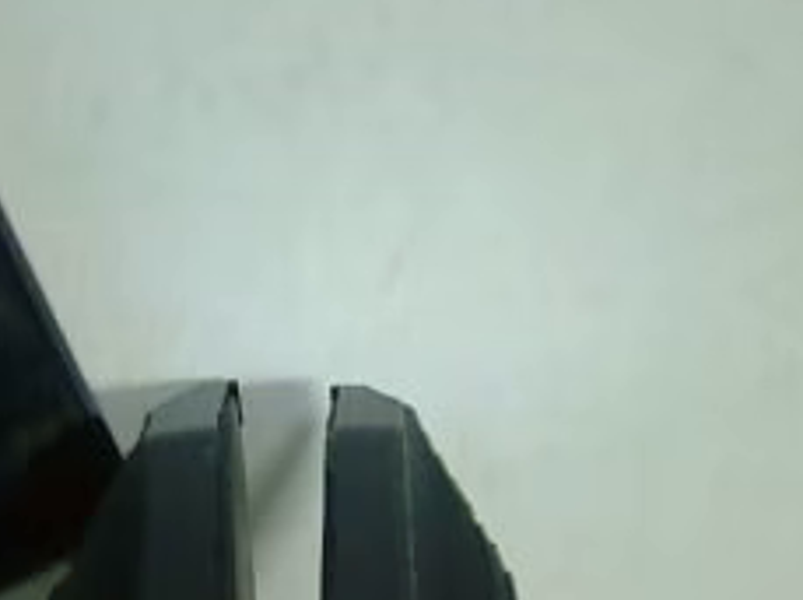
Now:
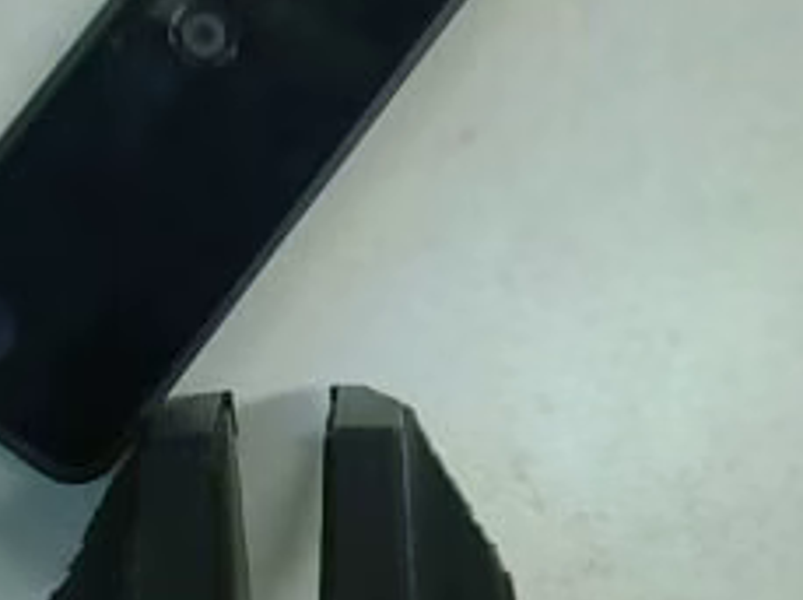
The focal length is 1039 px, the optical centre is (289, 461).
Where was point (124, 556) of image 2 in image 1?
on the gripper
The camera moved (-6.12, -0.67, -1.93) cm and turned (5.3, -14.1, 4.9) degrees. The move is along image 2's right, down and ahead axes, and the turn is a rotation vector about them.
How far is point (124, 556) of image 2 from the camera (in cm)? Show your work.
Match in image 1: it moves with the camera, so can't triangulate
Depth by eye: about 8.6 cm
